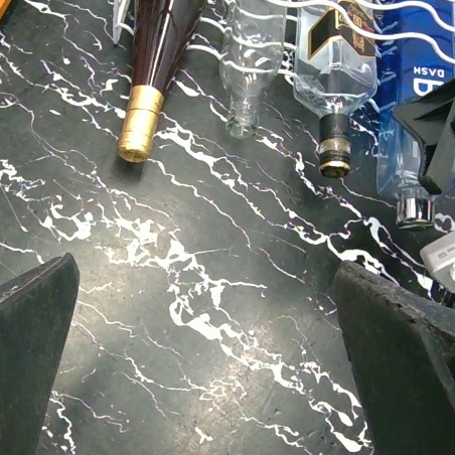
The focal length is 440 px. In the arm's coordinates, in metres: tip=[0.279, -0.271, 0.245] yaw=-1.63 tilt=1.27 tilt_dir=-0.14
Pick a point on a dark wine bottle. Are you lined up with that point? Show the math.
Dark wine bottle: pixel (159, 22)
Going straight down, the gripper lands at: (134, 340)
Offset right in the picture: about -0.002 m
Offset up in the picture: about 0.273 m
Picture right, in the arm's axes = (cos(yaw), sin(yaw)) = (cos(-1.63), sin(-1.63)) = (-0.059, -0.998)
Picture up, in the arm's axes = (-sin(yaw), cos(yaw)) = (0.998, -0.059)
Move = offset right * picture right + offset up * picture up = -0.002 * (-0.059, -0.998) + 0.273 * (0.998, -0.059) = (0.273, -0.014) m
New position = tip + move = (0.279, -0.271) + (0.273, -0.014) = (0.552, -0.285) m
Length of the move = sqrt(0.273^2 + (-0.014)^2) = 0.273 m
Lined up (within 0.02 m)? 0.273 >= 0.02, so no
